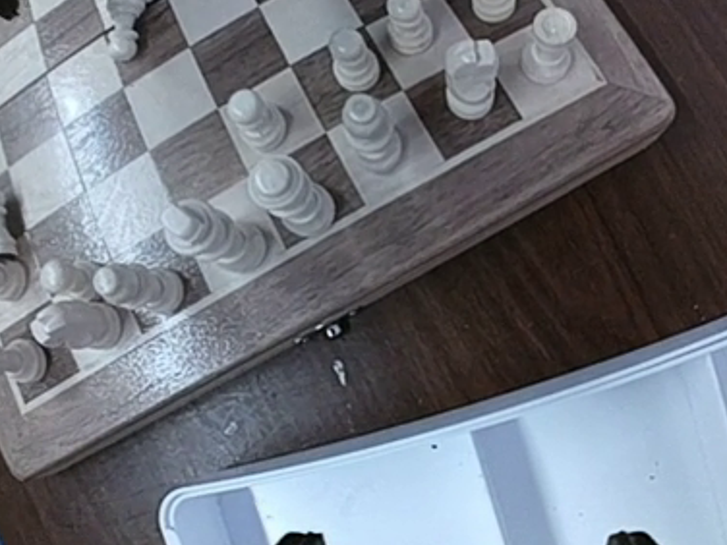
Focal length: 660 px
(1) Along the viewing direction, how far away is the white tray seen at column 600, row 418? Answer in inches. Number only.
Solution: 8.6
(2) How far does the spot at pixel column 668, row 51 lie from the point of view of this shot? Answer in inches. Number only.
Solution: 9.2
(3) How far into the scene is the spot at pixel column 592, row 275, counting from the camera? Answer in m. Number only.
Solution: 0.228
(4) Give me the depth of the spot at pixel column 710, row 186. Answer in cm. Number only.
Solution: 22.5
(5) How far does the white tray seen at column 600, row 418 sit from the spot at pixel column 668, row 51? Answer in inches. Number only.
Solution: 5.8
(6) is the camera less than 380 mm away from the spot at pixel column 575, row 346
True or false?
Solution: True.
